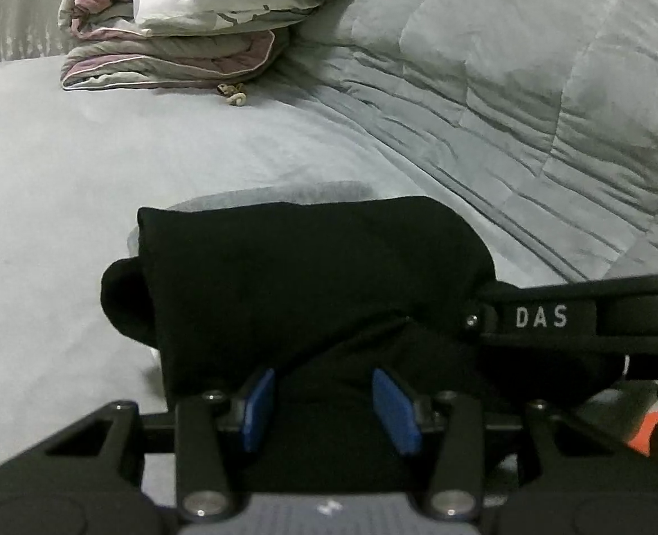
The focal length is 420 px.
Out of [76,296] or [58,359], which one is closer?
[58,359]

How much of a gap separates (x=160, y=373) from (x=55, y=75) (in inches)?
36.78

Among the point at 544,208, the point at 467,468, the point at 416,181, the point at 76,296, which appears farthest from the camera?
the point at 416,181

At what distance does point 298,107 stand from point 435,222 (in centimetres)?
55.6

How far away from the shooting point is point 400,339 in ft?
0.57

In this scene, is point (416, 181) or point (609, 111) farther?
point (416, 181)

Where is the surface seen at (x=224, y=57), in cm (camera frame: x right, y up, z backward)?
(-21.3, 43.0, -76.2)

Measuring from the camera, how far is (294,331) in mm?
159

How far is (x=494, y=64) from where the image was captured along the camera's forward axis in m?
0.44

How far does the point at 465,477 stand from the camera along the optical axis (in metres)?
0.06

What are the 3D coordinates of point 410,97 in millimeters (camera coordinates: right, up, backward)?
(120, 253, -578)

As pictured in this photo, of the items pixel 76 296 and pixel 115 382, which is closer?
pixel 115 382

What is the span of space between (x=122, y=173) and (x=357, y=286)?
31.8 centimetres

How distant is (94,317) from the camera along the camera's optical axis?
0.723 feet

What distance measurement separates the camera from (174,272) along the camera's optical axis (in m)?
0.16

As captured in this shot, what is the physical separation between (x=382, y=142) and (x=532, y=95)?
0.23 metres

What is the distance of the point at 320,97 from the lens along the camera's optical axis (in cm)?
72.8

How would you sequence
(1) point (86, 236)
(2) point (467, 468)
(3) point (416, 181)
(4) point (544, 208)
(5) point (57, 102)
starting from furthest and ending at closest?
(5) point (57, 102)
(3) point (416, 181)
(4) point (544, 208)
(1) point (86, 236)
(2) point (467, 468)

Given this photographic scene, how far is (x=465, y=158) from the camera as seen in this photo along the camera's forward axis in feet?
1.60

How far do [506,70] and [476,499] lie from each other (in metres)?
0.49

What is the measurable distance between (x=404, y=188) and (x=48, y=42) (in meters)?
2.21

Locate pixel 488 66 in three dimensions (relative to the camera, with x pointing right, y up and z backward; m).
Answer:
(0.195, 0.248, -0.446)

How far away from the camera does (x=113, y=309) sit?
0.17m
